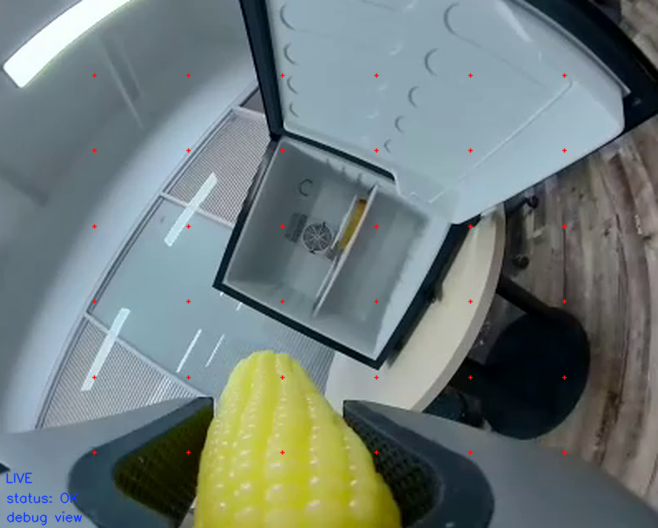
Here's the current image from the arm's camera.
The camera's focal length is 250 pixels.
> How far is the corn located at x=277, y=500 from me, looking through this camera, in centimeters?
5.0 centimeters
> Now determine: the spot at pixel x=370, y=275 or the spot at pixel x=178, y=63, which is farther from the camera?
the spot at pixel x=178, y=63
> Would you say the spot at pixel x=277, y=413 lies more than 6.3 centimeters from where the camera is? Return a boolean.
true
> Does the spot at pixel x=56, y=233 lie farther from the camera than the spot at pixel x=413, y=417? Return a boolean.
true
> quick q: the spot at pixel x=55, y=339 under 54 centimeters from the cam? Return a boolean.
false
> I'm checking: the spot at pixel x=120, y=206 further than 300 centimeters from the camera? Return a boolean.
false
